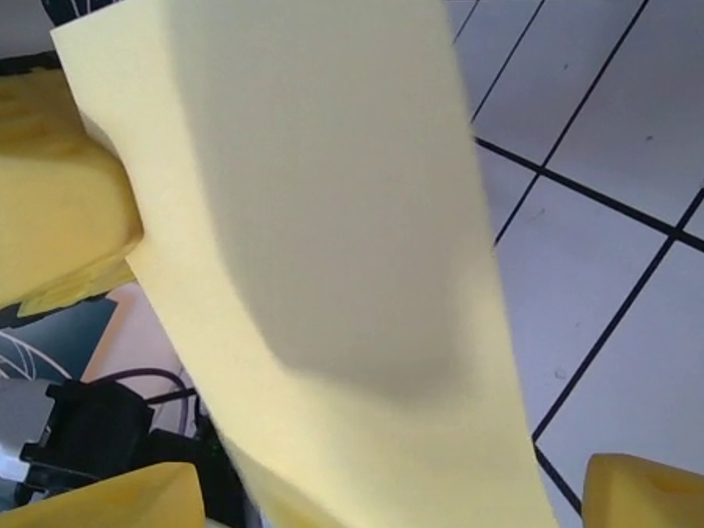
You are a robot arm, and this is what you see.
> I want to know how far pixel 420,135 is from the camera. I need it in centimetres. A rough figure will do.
Approximately 6 centimetres.
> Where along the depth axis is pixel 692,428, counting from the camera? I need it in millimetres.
About 191 millimetres from the camera.
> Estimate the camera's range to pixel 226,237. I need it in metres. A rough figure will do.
The camera is 0.09 metres from pixel 226,237.
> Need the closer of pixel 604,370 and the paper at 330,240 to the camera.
The paper at 330,240.
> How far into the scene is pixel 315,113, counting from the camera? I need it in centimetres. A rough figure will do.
Around 7 centimetres.
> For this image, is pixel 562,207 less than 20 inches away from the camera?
Yes.
